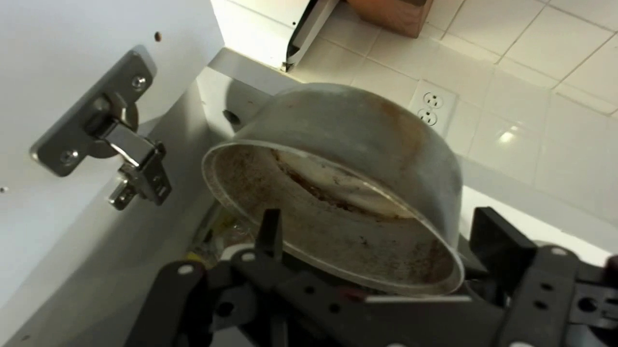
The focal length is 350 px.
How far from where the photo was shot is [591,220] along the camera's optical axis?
0.696 feet

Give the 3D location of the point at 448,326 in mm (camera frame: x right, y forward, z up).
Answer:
(34, 87, -37)

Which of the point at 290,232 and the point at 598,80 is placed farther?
the point at 598,80

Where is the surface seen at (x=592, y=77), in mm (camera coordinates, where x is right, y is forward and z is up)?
(470, 593, 164)

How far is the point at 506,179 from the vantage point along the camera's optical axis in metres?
0.216

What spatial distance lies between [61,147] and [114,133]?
0.029 meters

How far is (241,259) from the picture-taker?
113 millimetres

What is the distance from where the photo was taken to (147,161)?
187mm

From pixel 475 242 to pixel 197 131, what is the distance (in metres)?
0.206

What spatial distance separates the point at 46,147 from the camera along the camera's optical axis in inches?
5.44

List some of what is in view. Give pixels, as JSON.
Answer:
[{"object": "pan", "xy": [333, 190]}]

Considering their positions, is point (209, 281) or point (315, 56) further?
point (315, 56)

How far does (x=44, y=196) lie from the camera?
0.148 meters

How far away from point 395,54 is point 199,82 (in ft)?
1.531

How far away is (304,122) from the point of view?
0.148m

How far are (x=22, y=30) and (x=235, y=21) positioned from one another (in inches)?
15.79

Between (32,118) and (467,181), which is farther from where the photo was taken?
(467,181)

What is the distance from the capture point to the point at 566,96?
2.082 feet
